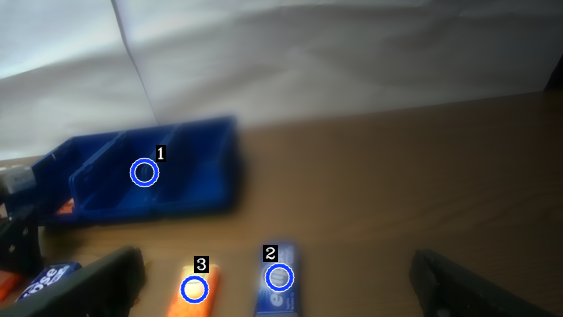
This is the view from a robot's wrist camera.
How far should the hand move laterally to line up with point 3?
left 82 mm
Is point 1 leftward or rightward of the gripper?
left
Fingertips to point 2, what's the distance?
173 mm
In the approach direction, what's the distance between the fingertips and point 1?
234 mm
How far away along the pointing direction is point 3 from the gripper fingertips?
106 mm
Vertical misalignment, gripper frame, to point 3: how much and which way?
down 160 mm
